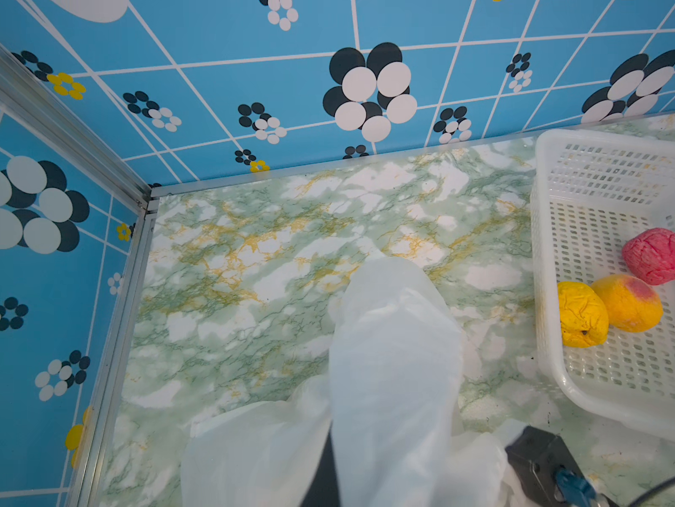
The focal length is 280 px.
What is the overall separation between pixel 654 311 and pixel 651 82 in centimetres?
44.4

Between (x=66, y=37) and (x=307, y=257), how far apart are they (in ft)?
1.29

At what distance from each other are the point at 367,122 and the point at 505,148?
10.50 inches

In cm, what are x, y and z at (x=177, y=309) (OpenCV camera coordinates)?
(-24.2, 7.7, 45.5)

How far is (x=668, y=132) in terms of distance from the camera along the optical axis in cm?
48.4

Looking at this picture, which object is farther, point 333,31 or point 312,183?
point 312,183

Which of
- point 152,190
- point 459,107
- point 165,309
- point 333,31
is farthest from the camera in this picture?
point 152,190

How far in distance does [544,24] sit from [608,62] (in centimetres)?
16.7

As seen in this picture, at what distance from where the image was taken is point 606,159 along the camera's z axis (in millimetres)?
392

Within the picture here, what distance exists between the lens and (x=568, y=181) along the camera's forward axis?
43.0cm

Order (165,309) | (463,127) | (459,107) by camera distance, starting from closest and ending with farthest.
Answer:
(165,309) → (459,107) → (463,127)

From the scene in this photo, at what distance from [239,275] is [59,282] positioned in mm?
242

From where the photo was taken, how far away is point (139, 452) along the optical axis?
38.7cm

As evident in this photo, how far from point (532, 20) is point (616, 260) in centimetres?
35.7

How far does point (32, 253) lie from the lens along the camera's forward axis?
0.40 meters

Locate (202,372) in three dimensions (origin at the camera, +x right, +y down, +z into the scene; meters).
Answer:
(-0.184, 0.151, 0.415)

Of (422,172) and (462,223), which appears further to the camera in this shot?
(422,172)

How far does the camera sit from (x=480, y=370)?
1.230 ft

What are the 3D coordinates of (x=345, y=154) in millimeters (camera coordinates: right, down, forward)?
(18, -187, 553)

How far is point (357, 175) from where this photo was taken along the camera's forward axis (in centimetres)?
51.8

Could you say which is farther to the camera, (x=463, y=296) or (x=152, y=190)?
(x=152, y=190)

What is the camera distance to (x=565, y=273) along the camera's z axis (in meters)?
0.41

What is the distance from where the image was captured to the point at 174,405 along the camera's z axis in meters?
0.40
